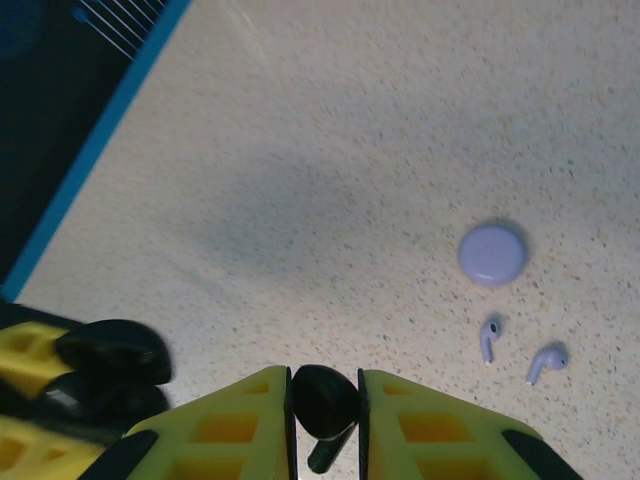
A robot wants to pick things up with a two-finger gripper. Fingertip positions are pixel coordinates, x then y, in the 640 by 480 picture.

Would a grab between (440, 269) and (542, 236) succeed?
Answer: Yes

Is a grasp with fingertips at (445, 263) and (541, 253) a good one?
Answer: Yes

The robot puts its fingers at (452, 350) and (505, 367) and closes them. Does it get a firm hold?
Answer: No

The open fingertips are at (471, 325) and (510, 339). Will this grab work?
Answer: Yes

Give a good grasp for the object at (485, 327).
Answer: [[469, 323], [511, 348]]

